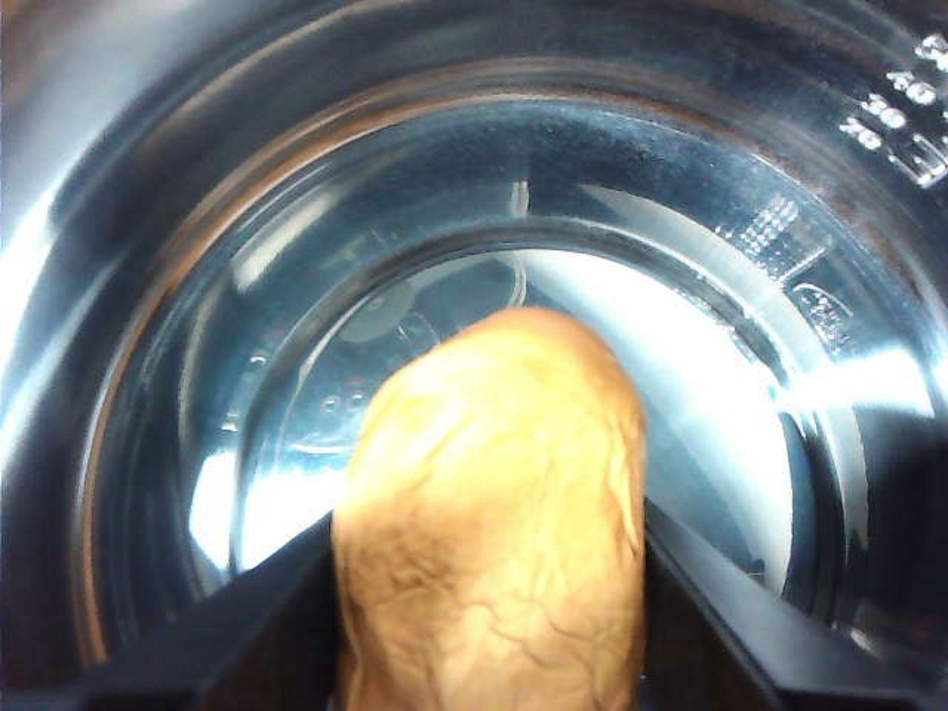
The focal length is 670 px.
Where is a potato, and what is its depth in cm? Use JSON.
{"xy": [489, 536], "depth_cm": 8.7}
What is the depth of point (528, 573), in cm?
8.6
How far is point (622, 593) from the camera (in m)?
0.091
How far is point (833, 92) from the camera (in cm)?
10.8
